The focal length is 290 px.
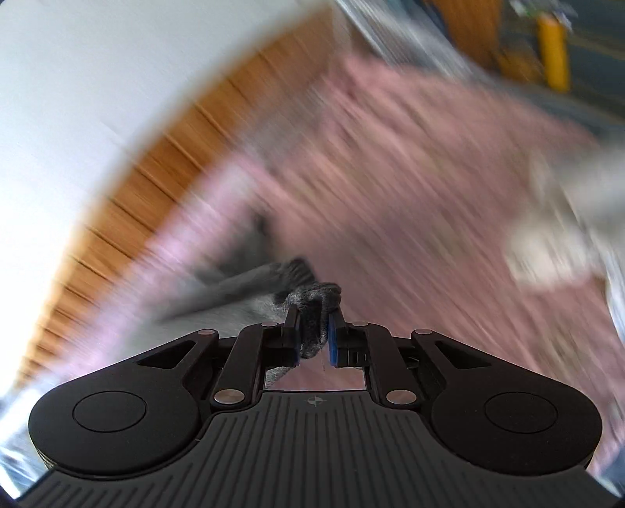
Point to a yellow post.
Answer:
(553, 51)

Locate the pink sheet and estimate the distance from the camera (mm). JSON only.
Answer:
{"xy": [410, 188], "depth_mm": 376}

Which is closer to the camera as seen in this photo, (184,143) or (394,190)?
(394,190)

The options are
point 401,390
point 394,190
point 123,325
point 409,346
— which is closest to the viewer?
point 401,390

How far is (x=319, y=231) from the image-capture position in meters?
0.419

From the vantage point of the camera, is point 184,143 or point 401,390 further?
point 184,143

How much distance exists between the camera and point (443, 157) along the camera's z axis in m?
0.374

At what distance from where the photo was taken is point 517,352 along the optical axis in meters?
0.214

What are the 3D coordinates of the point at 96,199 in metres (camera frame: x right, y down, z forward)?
(-0.464, -0.108, 0.471)

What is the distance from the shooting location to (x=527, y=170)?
0.964 feet

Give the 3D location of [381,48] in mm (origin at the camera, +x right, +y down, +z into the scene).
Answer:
(137, -439, 510)

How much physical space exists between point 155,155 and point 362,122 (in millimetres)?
415

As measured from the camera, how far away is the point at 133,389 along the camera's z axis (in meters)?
0.053

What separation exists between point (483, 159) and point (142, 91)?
1.952ft

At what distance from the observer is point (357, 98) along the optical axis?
0.562 m

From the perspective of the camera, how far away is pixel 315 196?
464 mm

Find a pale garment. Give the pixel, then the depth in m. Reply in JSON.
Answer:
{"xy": [559, 235], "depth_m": 0.215}

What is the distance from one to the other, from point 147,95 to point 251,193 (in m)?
0.297

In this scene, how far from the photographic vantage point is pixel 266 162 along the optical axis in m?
0.553

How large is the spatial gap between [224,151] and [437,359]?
60.4 cm
